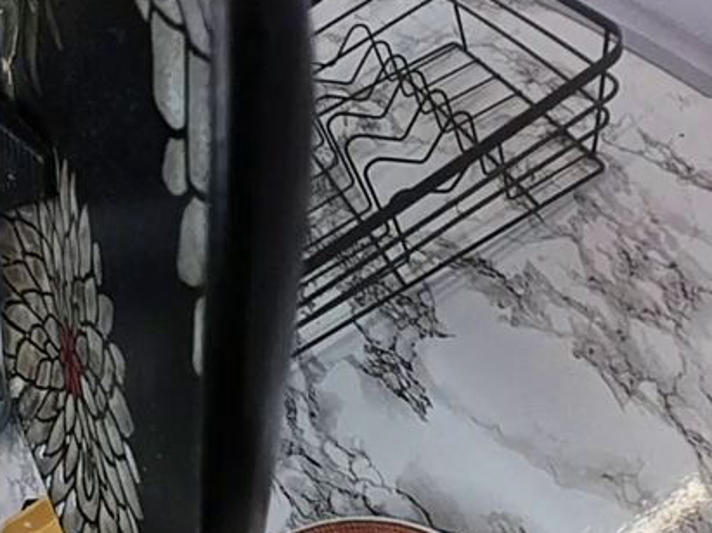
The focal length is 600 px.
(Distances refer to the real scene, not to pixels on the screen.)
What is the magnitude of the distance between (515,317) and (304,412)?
0.500ft

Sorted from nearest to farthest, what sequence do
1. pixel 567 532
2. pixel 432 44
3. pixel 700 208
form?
pixel 567 532
pixel 700 208
pixel 432 44

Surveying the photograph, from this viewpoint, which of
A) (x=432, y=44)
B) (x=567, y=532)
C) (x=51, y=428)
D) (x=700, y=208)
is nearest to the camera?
(x=51, y=428)

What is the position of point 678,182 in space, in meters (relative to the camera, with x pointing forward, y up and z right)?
(0.375, 0.060, 0.226)

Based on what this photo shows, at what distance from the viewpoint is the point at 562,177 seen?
0.414 m

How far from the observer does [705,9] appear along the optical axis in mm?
384

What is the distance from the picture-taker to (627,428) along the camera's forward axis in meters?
0.308

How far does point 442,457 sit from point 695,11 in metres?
0.389

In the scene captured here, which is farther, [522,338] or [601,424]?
[522,338]

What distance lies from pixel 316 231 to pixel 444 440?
20.2cm

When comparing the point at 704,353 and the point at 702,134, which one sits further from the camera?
the point at 702,134

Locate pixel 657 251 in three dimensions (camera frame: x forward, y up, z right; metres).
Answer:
(0.357, 0.012, 0.197)

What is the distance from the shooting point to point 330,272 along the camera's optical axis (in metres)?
0.445

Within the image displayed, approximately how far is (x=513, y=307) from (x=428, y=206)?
0.355 ft

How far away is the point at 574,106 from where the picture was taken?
1.455 feet

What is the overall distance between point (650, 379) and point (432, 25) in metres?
0.401

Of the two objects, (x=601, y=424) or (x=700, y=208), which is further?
(x=700, y=208)

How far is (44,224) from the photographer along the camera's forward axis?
164 mm

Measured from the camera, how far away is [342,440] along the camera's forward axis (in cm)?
37.0

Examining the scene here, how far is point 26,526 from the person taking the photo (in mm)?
372

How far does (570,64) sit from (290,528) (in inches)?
16.55

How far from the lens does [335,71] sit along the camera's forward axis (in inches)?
22.67

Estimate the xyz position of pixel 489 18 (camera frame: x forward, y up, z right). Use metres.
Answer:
(0.537, 0.239, 0.132)
